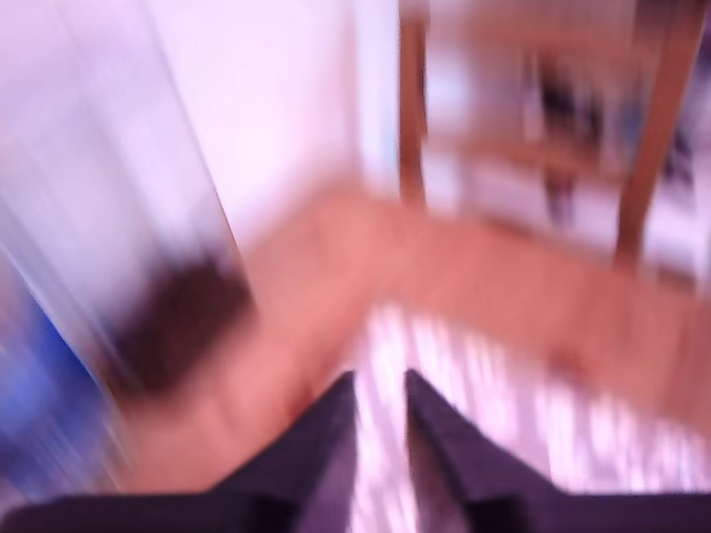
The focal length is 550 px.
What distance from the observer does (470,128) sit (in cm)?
77.3

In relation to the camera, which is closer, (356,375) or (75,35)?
(75,35)

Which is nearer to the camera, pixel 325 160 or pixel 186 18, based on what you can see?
pixel 186 18

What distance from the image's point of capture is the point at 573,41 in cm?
58.7

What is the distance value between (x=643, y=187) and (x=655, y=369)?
8.95 inches

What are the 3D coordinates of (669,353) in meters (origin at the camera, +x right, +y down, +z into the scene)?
(0.282, 0.079, 0.500)

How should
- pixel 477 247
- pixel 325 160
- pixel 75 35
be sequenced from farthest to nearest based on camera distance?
pixel 325 160 → pixel 477 247 → pixel 75 35

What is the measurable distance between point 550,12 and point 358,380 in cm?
46.1

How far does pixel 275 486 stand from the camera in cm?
8.1

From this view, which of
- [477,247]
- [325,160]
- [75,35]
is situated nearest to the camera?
[75,35]

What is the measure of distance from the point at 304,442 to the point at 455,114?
77.6 centimetres

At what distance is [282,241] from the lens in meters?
0.705

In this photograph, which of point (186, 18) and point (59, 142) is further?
point (186, 18)

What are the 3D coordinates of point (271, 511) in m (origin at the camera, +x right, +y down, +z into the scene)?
(-0.010, 0.030, 0.068)

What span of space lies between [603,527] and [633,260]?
60.6 cm

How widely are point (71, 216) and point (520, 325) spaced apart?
1.406 feet

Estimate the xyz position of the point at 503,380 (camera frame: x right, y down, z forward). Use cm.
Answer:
(13.2, 10.2, 49.4)

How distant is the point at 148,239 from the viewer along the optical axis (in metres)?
0.543

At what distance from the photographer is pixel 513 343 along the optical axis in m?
0.533

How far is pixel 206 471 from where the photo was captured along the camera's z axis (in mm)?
483

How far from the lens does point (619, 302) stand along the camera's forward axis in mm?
550

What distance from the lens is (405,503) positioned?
1.422 ft

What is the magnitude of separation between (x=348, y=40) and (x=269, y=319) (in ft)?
1.291
